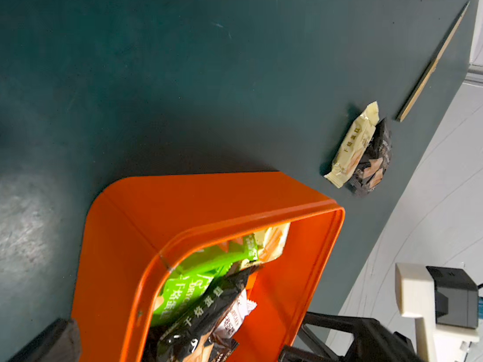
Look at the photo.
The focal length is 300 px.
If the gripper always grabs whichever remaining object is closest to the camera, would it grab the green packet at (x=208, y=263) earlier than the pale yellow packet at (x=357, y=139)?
Yes.
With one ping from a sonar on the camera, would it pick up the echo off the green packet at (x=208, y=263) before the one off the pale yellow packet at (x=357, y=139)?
Yes.
